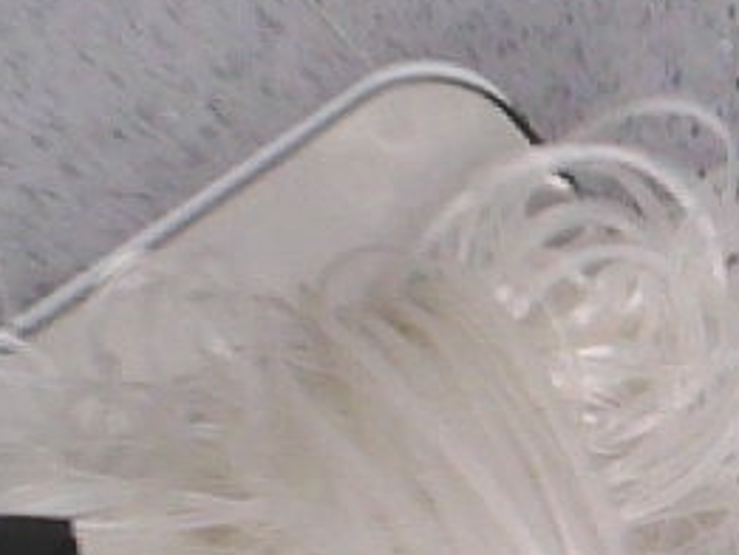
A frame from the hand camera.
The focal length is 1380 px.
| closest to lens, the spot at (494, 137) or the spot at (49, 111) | the spot at (494, 137) |
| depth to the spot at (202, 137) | 12.2 inches |
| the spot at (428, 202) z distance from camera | 10.4 inches |
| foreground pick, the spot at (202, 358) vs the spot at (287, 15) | the spot at (202, 358) |
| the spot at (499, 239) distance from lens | 10.3 inches |
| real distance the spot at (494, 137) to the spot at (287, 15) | 2.9 inches |
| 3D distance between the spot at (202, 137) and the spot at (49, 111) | 1.3 inches |
